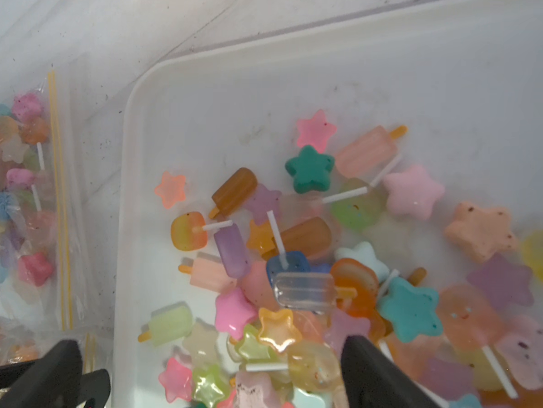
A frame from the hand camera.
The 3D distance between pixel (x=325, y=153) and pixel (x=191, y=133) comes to 81 mm.
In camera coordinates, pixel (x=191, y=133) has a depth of 186 mm.
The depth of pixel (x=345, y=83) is 173 mm.
